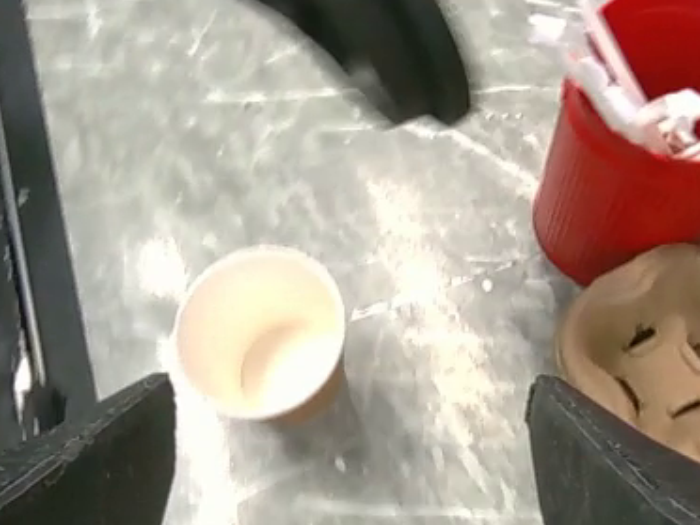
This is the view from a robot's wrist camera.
What lateral correction lines the TCP up with the cup near 258,334, in centimetres?
Answer:
7.2 cm to the left.
Measured only along the gripper's pointing direction, how far away from the fingertips is the cup near 258,334, in centimetres?
Answer:
19.9 cm.
